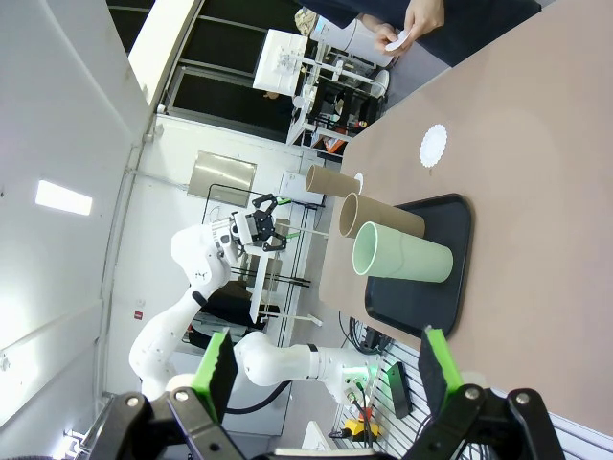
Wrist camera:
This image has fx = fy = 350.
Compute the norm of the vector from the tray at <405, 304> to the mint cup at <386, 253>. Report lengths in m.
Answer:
Somewhere around 0.219 metres.
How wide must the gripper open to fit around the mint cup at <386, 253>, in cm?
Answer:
Approximately 7.1 centimetres.
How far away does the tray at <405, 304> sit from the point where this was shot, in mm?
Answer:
Around 679 millimetres.
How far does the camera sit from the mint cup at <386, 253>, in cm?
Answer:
51.0 centimetres or so.
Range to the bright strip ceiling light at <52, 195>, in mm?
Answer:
About 2164 millimetres.
